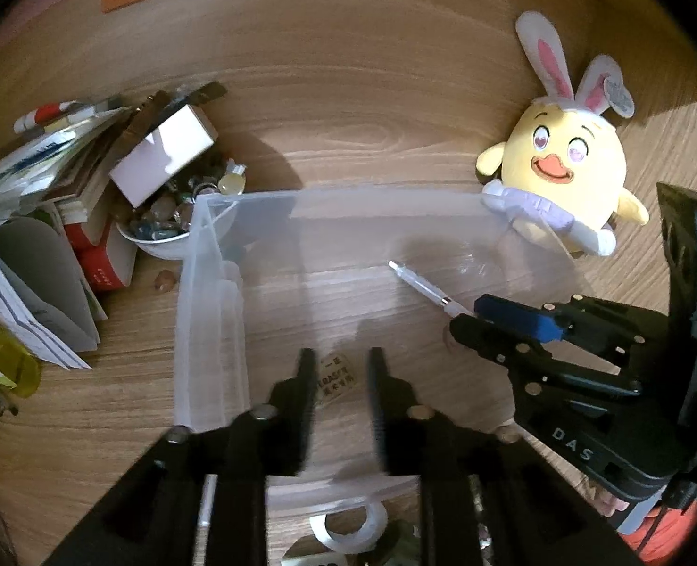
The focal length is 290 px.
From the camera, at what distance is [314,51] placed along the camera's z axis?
0.18 meters

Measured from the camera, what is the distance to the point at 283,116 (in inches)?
8.73

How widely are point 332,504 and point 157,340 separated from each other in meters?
0.17

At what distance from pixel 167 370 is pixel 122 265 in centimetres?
8.9

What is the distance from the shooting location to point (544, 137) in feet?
0.72

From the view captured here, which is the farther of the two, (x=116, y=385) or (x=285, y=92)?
(x=285, y=92)

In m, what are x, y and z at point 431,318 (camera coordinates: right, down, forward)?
(0.063, 0.027, 0.213)

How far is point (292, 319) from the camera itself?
0.20m

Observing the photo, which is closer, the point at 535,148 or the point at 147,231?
the point at 147,231

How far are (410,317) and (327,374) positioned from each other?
0.265ft

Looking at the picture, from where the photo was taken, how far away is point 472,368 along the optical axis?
0.19m

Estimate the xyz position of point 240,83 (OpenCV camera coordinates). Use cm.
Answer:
(-8.8, -16.4, 18.4)

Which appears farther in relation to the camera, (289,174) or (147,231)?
(289,174)

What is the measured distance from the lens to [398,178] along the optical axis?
0.32 m

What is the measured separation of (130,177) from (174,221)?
0.05 metres

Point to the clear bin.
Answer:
(344,206)

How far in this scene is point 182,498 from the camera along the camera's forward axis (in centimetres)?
4.4

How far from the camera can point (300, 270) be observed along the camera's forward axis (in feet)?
0.71
